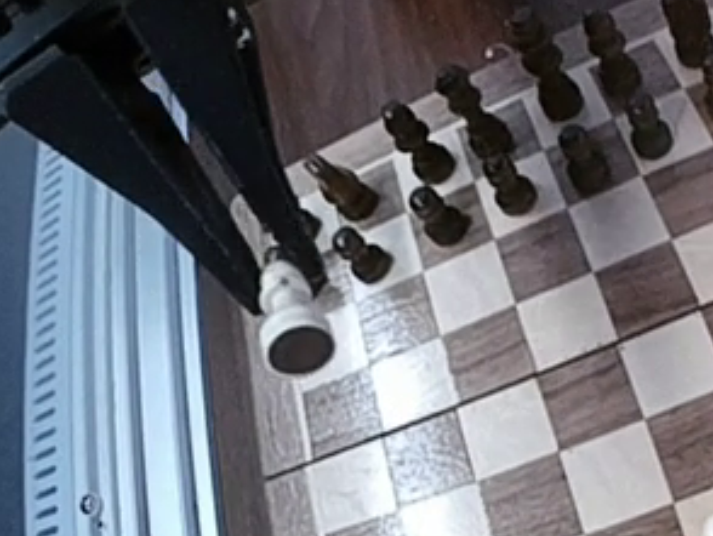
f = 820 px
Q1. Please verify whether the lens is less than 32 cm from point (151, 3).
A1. yep

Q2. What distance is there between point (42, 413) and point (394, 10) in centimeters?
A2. 29.0

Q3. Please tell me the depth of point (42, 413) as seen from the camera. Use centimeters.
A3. 42.7

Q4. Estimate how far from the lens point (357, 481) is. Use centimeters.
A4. 29.4

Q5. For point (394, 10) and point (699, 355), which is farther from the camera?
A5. point (394, 10)

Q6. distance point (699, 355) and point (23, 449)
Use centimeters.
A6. 35.1

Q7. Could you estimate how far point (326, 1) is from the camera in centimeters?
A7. 46.4

